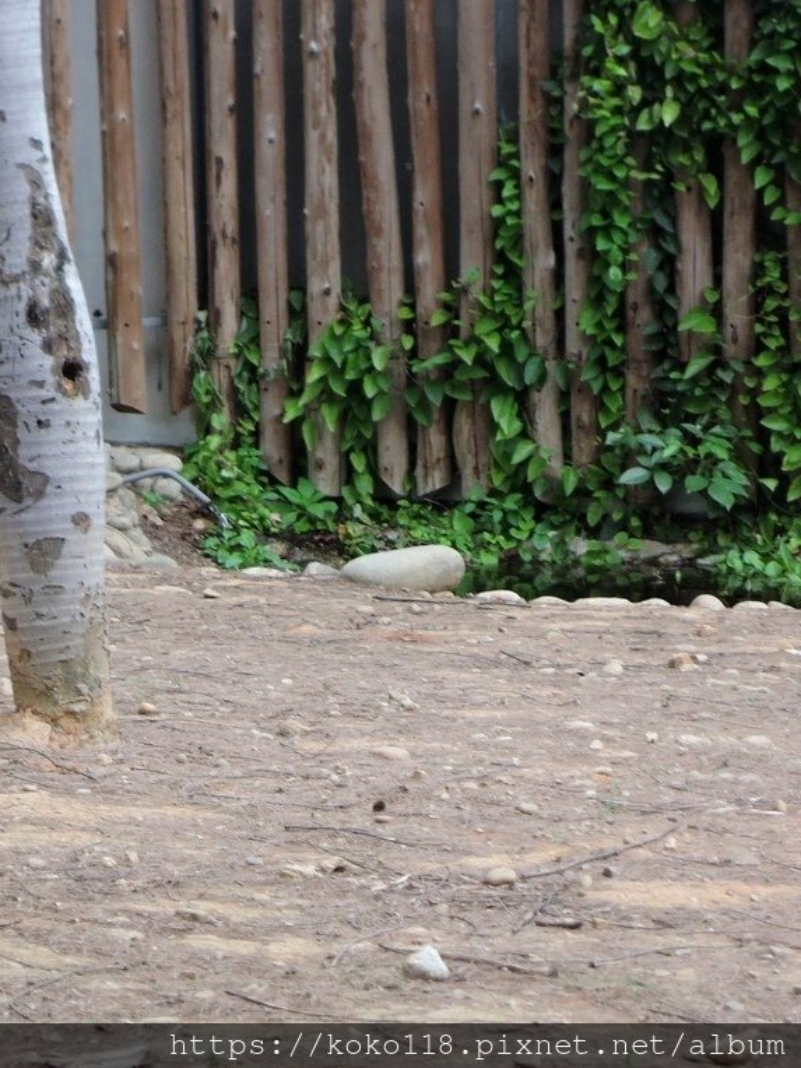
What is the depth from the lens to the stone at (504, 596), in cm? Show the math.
Edge pixels: (474, 596), (526, 600)
Physical size parallel to the image plane ≈ 21.4 cm
Size in pixels = sqrt((526 - 474)^2 + (600 - 596)^2) = 52 px
Focal length ≈ 3810 px
Depth = focal length * physical size / size in pixels = 3810 * 21.4 / 52 = 1568.0 cm
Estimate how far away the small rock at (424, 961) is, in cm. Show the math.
Edge pixels: (404, 969), (449, 969)
Physical size parallel to the image plane ≈ 8.9 cm
Size in pixels = 449 - 404 = 45 px
Depth = focal length * physical size / size in pixels = 3810 * 8.9 / 45 = 753.5 cm
